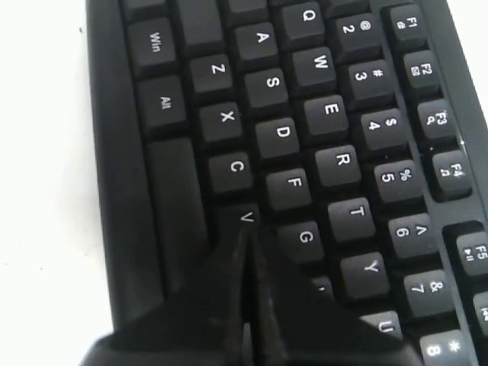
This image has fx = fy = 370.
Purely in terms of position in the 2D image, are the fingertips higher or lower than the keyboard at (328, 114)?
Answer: lower
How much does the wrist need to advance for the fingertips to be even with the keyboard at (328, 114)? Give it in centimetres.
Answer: 3.2 centimetres
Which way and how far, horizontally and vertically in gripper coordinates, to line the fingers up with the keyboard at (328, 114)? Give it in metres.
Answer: right 0.029 metres / up 0.044 metres
